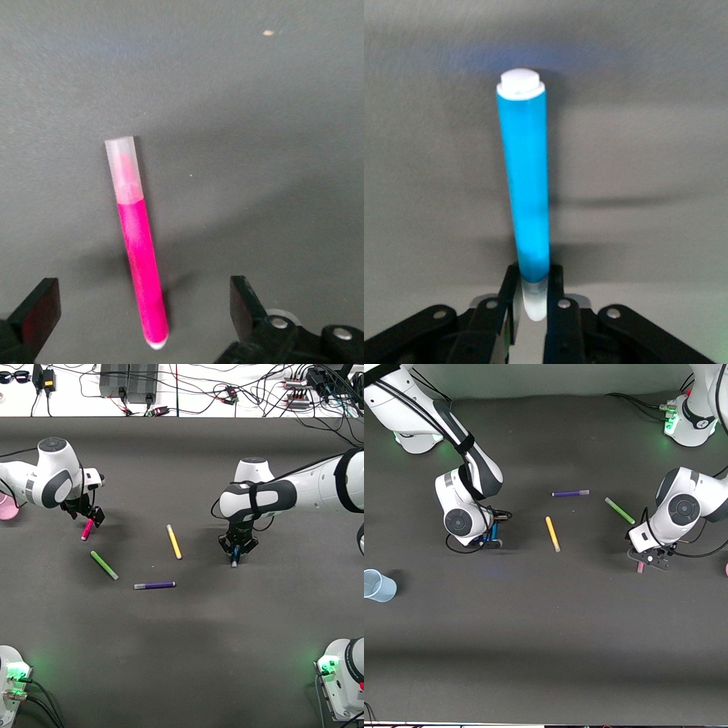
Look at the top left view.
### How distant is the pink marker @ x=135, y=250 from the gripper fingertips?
approx 2.6 cm

